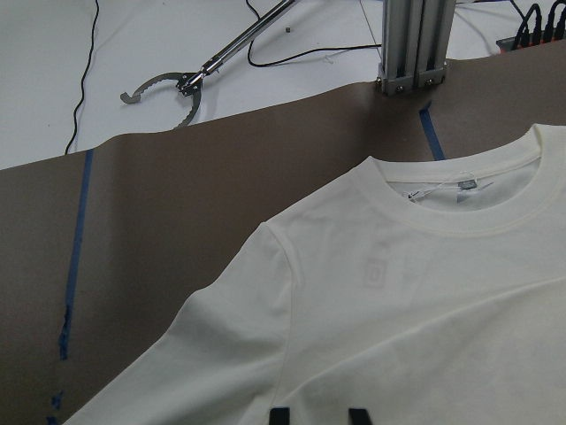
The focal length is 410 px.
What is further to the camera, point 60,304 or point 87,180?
point 87,180

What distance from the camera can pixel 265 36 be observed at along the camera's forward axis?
2.355ft

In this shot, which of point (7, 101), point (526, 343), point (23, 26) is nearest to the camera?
point (526, 343)

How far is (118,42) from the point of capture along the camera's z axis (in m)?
0.79

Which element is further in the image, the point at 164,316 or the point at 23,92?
the point at 23,92

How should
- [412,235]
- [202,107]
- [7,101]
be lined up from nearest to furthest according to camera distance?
[412,235] < [202,107] < [7,101]

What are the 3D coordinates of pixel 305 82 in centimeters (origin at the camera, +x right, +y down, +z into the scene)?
(3.4, -20.3, 64.8)

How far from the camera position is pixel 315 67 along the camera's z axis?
65.9 centimetres

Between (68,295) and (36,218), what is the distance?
11.9 cm

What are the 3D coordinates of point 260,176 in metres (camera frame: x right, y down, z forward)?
(-0.026, -0.038, 0.446)

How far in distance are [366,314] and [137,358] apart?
0.696ft

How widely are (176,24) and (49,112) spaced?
28.7 cm

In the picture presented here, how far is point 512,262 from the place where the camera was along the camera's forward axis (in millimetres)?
352

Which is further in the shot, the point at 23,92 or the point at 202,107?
the point at 23,92

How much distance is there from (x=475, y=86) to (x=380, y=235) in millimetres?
209

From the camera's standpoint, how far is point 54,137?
69.6 centimetres

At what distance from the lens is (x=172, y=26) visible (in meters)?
0.79

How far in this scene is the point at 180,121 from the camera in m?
0.66

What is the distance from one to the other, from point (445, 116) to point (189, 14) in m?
0.57

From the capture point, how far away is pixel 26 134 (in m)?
0.71

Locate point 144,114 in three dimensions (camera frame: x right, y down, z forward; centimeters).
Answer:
(-23.2, -16.0, 67.9)

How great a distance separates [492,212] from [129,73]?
647 mm

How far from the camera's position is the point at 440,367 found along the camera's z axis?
0.32m
